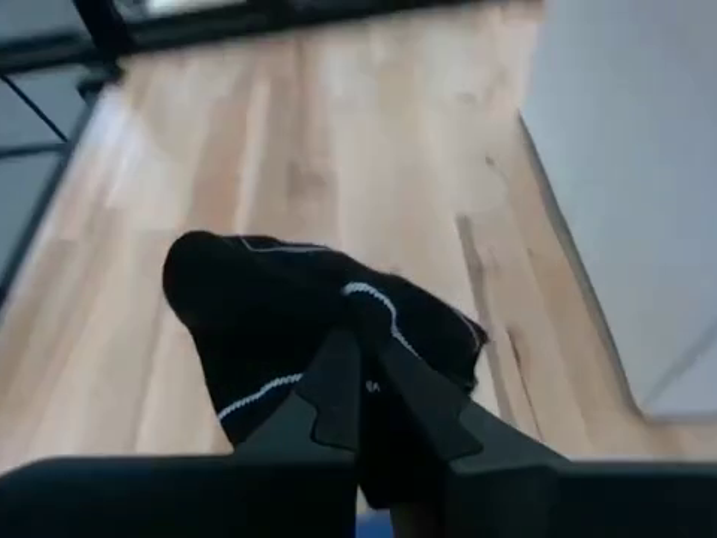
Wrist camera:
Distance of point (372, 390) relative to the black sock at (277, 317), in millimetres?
39

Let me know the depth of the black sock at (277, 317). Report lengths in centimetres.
12.2

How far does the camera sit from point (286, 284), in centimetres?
12.4

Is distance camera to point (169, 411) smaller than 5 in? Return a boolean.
false

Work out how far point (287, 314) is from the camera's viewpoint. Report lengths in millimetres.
121

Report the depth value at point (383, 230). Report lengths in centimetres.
38.1

